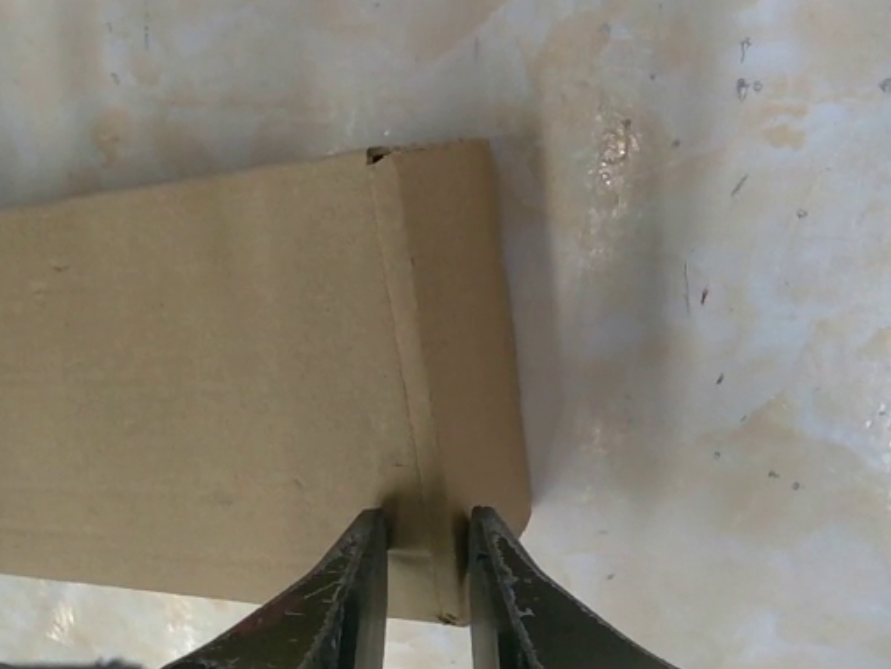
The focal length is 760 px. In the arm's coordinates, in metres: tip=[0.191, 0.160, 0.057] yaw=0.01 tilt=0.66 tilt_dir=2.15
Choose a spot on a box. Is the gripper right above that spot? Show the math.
Box: pixel (158, 372)
Spot straight below the gripper: (429, 521)
Gap right in the picture ≈ -0.059 m
Gap up in the picture ≈ 0.026 m
Picture right, in the arm's axes = (cos(yaw), sin(yaw)) = (cos(0.01), sin(0.01)) = (1.000, 0.010)
Picture up, in the arm's axes = (-sin(yaw), cos(yaw)) = (-0.010, 1.000)
Move = gap right · picture right + gap up · picture up = -0.059 · (1.000, 0.010) + 0.026 · (-0.010, 1.000) = (-0.059, 0.025) m
Target = tip + move = (0.191, 0.160) + (-0.059, 0.025) = (0.132, 0.185) m
Distance to move = √((-0.059)² + 0.025²) = 0.064 m
Lined up (within 0.02 m)? 0.064 ≥ 0.02, so no
